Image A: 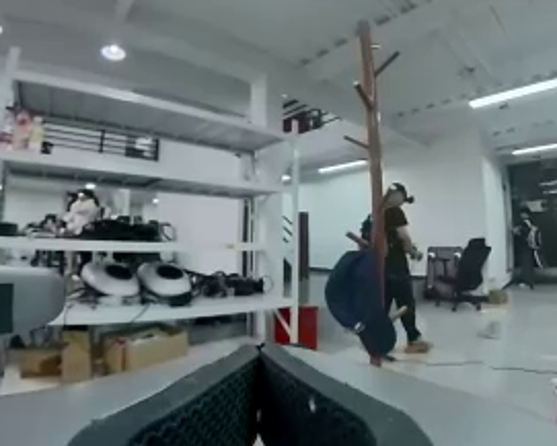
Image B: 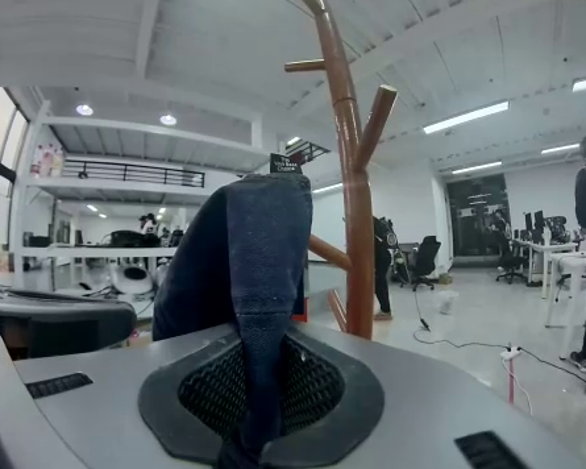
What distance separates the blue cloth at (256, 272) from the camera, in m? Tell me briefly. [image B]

Looks like 0.09 metres.

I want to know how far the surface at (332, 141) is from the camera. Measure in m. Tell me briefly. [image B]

Looks like 3.09 metres.

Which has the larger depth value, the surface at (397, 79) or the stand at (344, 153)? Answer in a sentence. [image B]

My answer is the surface at (397, 79).

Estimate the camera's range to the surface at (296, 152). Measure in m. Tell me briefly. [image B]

Depth: 5.06 metres.

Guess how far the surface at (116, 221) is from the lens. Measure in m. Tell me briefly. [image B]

Roughly 4.02 metres from the viewpoint.

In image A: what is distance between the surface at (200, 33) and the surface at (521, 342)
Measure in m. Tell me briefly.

Roughly 4.16 metres.

